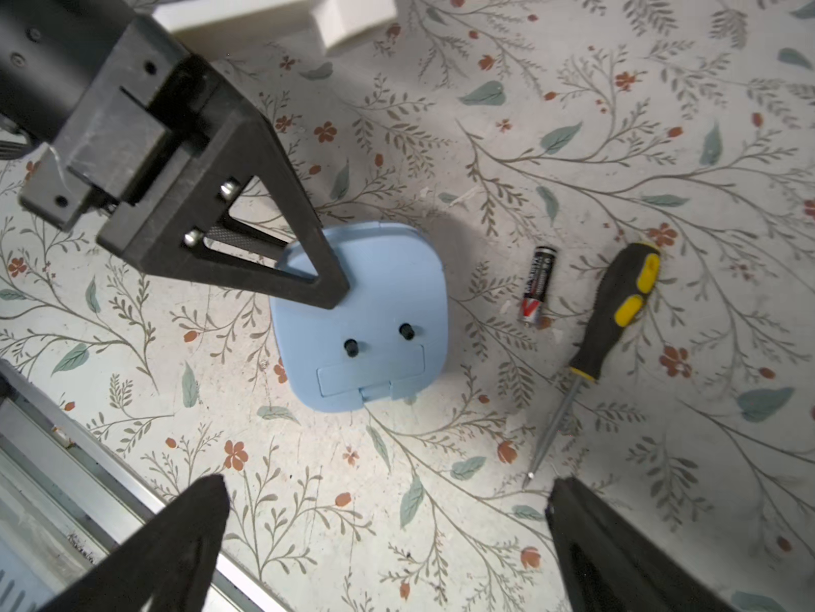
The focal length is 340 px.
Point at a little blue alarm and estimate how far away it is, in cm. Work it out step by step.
Location: (366, 324)
Edges: (348, 224), (373, 400)
Apparent size = sqrt((373 - 348)^2 + (400 - 224)^2) = 178 px
Actual size: about 8.8 cm
Depth = focal length * actual size / apparent size = 340 * 8.8 / 178 = 16.8 cm
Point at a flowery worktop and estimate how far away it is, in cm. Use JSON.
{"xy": [710, 477], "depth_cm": 20.1}
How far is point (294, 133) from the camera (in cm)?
26.6
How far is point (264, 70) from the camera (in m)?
0.278
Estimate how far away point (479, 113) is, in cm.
25.1
